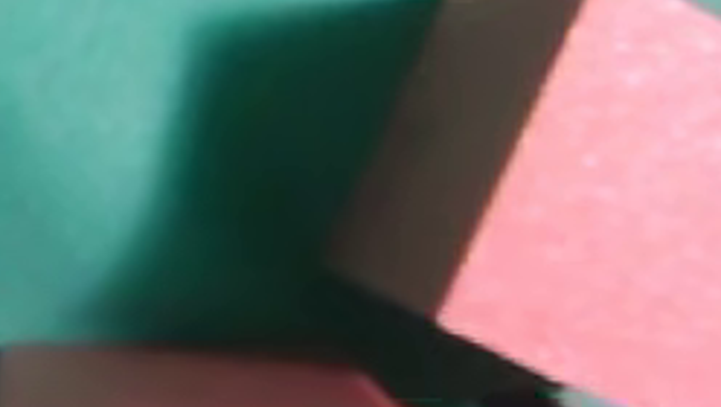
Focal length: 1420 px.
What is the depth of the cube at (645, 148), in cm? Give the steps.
Real size ≈ 3.0 cm
Edge pixels: (542, 374), (707, 14)
Apparent size = sqrt((707 - 542)^2 + (374 - 14)^2) = 396 px
Distance from the camera = focal length * real size / apparent size = 1420 * 3.0 / 396 = 10.8 cm
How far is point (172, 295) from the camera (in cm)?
13.2
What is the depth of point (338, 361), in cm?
12.8
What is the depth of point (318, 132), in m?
0.134
